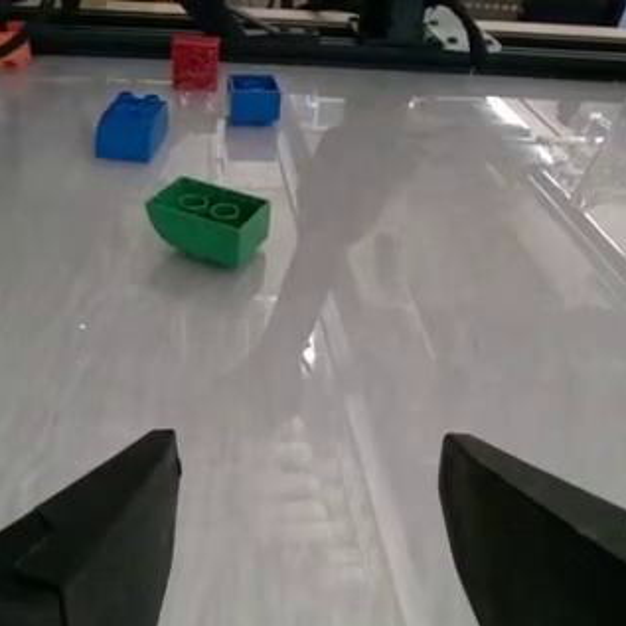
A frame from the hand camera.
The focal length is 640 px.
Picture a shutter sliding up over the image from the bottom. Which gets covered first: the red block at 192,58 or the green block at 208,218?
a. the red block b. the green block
b.
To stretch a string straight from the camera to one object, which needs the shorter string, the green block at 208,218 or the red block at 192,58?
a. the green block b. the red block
a.
